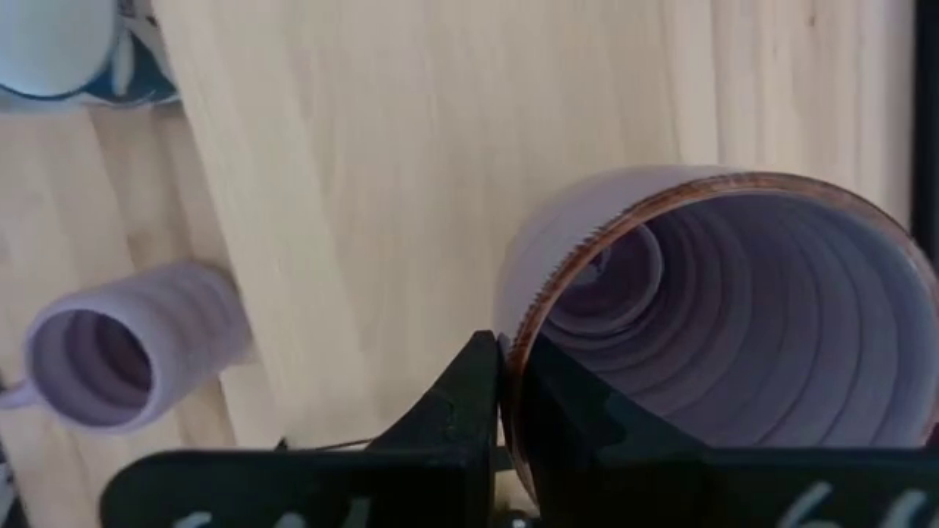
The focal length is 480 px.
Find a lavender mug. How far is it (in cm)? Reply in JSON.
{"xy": [154, 332], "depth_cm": 26.1}
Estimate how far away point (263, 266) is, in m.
0.21
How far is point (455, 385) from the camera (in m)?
0.08
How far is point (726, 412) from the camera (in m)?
0.14
